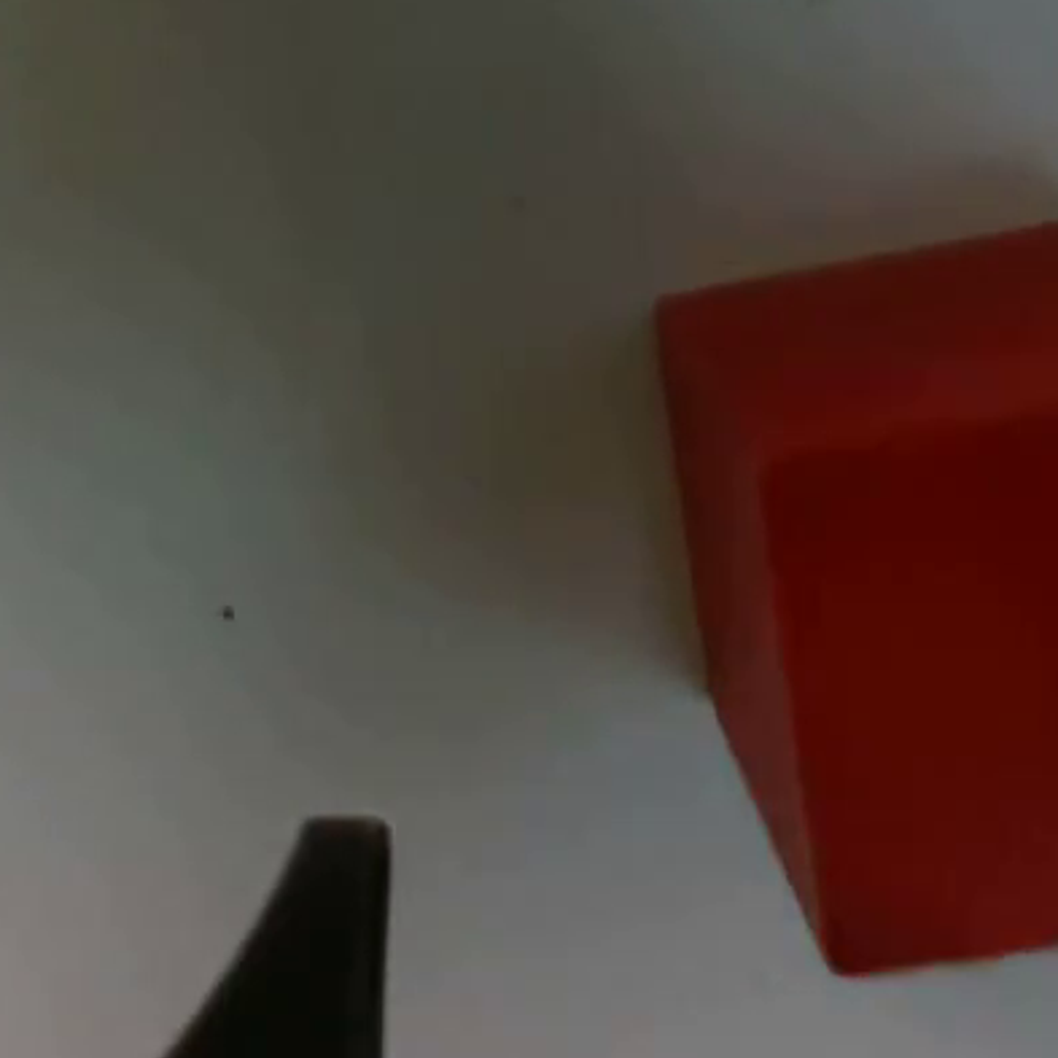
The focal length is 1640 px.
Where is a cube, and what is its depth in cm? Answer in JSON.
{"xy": [989, 590], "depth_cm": 13.8}
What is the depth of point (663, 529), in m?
0.19
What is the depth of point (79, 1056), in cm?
21.6
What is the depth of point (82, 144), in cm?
18.0
